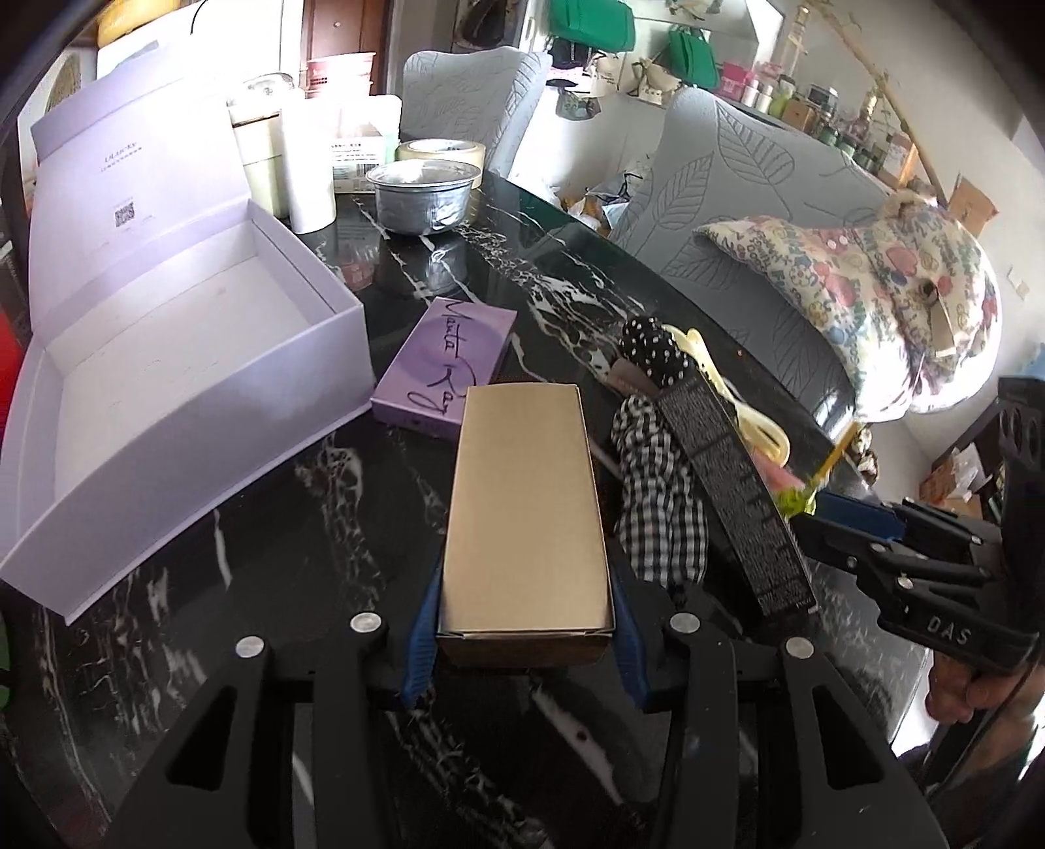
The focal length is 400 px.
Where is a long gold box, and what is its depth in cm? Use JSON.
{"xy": [526, 496], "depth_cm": 10.4}
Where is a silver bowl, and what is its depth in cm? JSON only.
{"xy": [421, 196], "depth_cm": 25.8}
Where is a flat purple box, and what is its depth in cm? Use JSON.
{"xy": [444, 366], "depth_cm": 18.8}
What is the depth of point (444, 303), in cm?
21.8
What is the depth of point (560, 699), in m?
0.122
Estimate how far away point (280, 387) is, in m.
0.136
